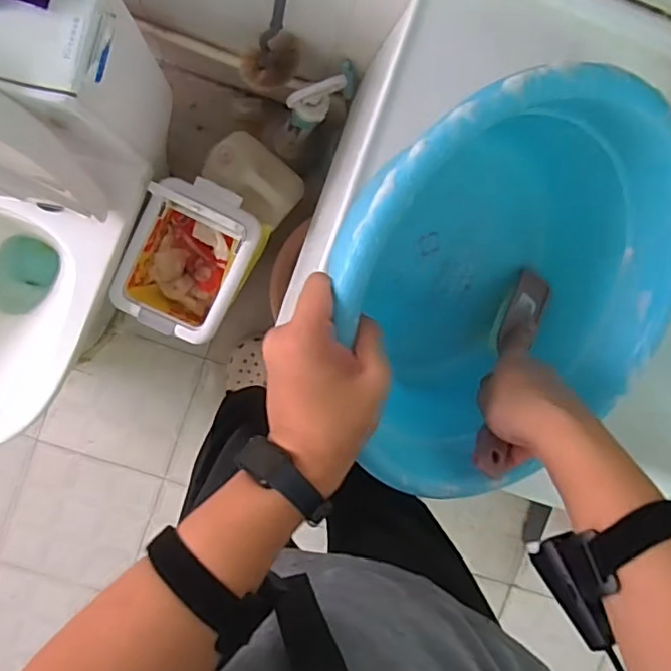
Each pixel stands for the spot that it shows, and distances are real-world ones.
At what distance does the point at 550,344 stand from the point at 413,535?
0.38m

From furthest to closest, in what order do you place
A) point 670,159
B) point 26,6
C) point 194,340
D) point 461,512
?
point 461,512
point 194,340
point 26,6
point 670,159

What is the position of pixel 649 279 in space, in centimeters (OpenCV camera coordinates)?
(27.7, -5.0, 54.0)

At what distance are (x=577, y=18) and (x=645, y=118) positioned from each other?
19.9 cm

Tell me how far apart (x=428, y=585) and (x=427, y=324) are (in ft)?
0.84

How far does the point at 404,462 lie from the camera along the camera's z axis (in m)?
0.49

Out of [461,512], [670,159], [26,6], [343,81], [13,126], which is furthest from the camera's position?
[461,512]

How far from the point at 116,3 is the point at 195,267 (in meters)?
0.62

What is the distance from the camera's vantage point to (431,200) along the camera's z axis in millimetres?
514

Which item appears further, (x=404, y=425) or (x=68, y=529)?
(x=68, y=529)

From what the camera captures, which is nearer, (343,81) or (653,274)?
(653,274)

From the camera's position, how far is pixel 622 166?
0.49m

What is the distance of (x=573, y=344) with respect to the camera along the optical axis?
0.59 meters

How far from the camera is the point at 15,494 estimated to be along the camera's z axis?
1372mm

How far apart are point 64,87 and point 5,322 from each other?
730 millimetres

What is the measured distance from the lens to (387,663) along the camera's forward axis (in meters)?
0.41

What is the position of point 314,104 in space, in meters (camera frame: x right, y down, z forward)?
(-0.034, -0.375, 0.945)

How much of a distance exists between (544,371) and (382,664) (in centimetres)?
25.4

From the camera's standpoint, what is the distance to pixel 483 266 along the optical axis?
1.913ft

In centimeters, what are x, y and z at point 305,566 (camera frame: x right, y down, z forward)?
(-2.8, 21.3, 55.9)

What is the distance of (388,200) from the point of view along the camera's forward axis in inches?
14.10

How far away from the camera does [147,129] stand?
34.57 inches

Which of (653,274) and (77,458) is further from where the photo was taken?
(77,458)
